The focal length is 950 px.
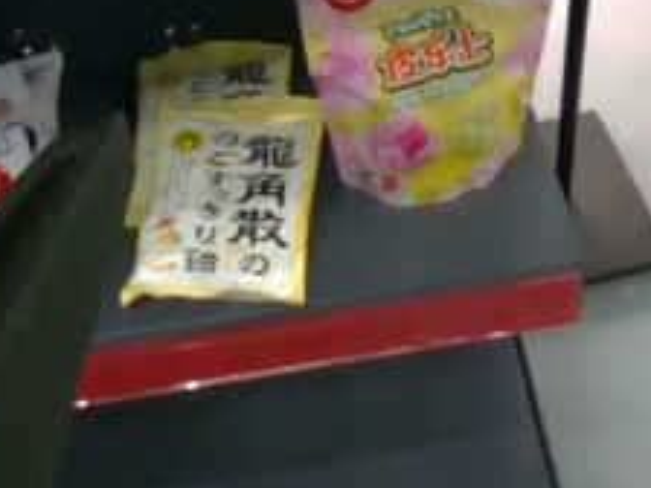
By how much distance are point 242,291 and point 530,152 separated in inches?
10.25

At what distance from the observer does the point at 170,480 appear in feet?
3.54

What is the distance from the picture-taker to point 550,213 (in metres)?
0.73

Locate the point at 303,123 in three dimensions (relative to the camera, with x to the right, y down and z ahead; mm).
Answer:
(-13, -97, 776)

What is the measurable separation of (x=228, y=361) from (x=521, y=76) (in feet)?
0.98

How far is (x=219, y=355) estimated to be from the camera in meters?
0.71

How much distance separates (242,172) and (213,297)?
0.345ft

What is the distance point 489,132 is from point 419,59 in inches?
3.79

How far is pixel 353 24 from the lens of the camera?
2.066ft

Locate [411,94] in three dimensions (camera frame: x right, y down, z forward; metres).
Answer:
(0.064, -0.105, 0.666)

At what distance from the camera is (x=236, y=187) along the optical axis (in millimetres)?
741

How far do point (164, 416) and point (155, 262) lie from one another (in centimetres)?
45.1

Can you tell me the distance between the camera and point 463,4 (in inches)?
24.68

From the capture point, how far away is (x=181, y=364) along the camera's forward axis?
0.71 m

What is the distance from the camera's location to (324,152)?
0.79 metres

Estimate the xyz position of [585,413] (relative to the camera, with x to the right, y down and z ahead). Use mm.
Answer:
(322, 208, 1150)

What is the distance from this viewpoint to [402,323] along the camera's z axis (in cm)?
70.6

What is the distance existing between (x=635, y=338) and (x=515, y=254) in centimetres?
56.8
